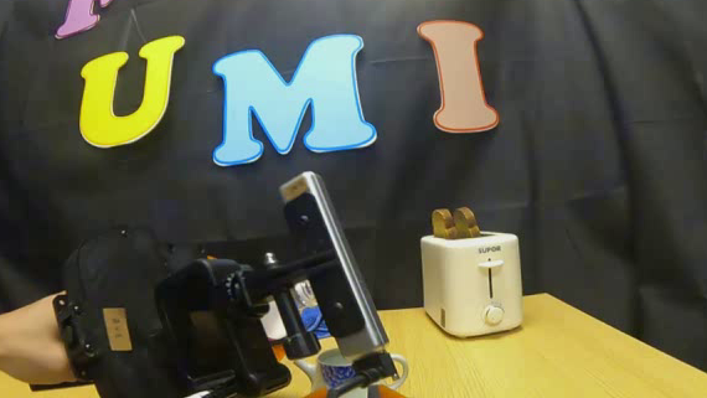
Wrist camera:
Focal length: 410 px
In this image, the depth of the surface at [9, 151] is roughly 790 millimeters.
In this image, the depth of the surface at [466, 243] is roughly 550 millimeters.
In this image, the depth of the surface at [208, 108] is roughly 832 millimeters.
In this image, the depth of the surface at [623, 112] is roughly 685 millimeters.
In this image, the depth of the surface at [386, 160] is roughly 810 millimeters.
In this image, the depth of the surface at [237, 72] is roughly 845 millimeters.
